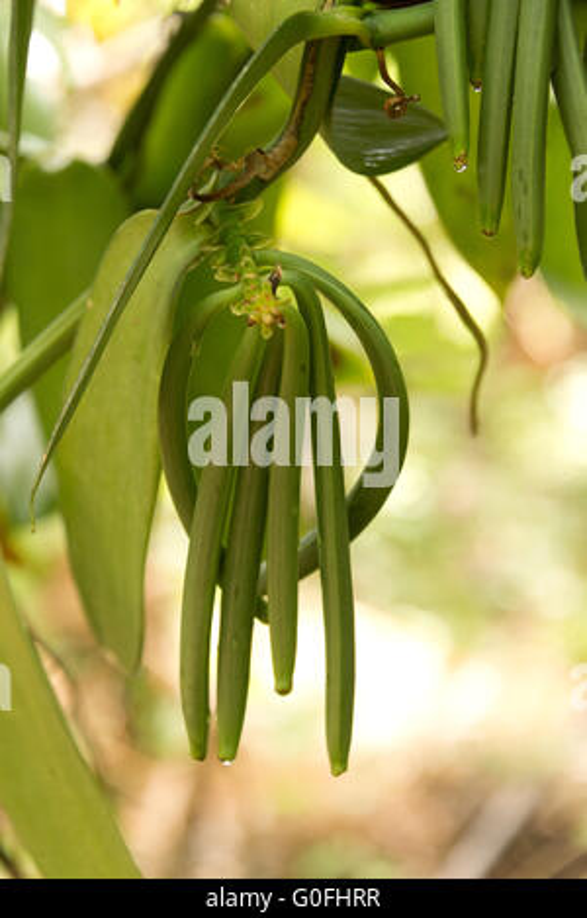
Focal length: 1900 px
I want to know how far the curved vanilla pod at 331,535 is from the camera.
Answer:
586 millimetres
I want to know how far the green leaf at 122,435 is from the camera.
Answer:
631 millimetres
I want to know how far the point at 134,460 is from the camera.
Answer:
628 millimetres
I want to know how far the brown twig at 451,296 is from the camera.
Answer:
688 millimetres
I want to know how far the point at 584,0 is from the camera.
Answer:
640 millimetres
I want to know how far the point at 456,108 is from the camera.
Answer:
542 millimetres
